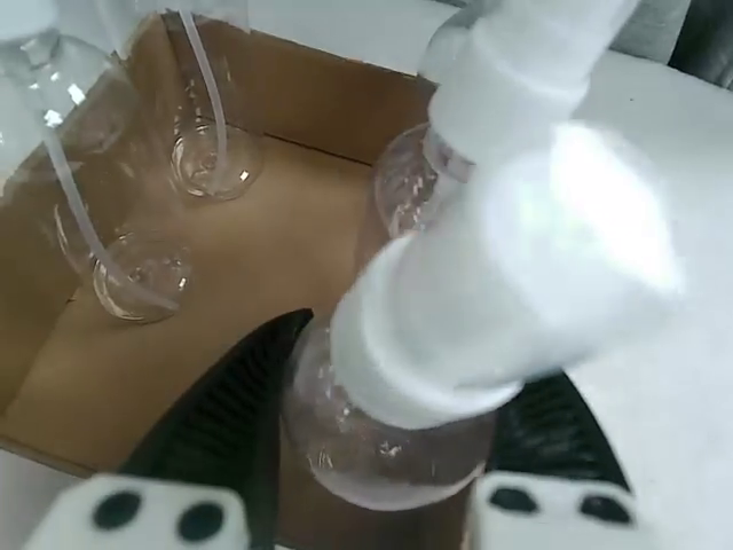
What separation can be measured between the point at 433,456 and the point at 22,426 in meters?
0.144

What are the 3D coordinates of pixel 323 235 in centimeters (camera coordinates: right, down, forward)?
(-2.3, -1.7, 22.2)

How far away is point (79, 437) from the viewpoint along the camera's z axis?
0.566 ft

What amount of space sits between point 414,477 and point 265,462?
3.6cm

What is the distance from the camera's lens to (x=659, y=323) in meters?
0.208

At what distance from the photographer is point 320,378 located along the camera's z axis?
106mm

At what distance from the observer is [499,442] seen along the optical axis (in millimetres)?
94

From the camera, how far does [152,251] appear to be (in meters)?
0.209

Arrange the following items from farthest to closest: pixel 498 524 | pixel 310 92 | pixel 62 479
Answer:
pixel 310 92, pixel 62 479, pixel 498 524

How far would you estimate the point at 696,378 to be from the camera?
19.6cm

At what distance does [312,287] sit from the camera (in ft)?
0.688

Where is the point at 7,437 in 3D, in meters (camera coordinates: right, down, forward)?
(-0.121, 0.053, 0.168)

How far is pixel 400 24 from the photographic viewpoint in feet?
0.978

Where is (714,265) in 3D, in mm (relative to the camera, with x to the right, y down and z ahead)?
(146, -4, 225)

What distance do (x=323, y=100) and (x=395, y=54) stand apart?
8.8 centimetres

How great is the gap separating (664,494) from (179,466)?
6.35 inches

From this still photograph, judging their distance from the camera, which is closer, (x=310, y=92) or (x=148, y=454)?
(x=148, y=454)

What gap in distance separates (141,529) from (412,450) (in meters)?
0.057

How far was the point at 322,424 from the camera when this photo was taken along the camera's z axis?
0.107m

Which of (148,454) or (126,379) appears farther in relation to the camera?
(126,379)

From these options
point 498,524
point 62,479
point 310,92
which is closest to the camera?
point 498,524

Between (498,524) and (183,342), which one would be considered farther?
(183,342)
